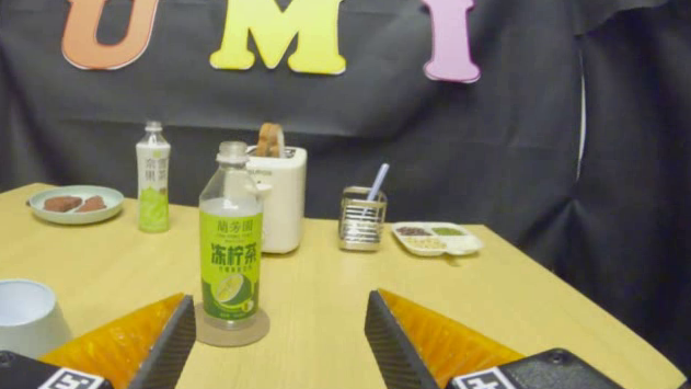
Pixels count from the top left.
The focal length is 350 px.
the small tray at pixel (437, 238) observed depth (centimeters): 61.0
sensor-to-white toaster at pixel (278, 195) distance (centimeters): 53.5
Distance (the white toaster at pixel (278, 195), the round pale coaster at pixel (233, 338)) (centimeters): 27.5
